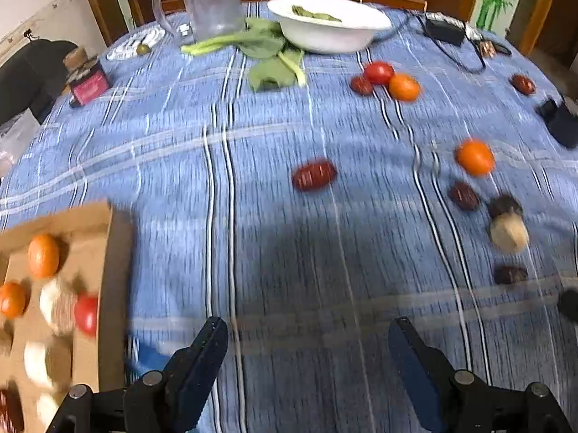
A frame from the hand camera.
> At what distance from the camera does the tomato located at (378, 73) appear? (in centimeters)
It's about 24.2 centimeters away.
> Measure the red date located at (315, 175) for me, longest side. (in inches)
close to 1.3 inches
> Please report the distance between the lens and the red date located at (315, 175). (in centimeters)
Roughly 18.5 centimeters from the viewpoint.
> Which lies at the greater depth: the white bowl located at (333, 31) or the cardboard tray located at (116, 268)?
It would be the white bowl.
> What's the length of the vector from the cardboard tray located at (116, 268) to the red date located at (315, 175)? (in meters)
Around 0.146 meters, point to point.
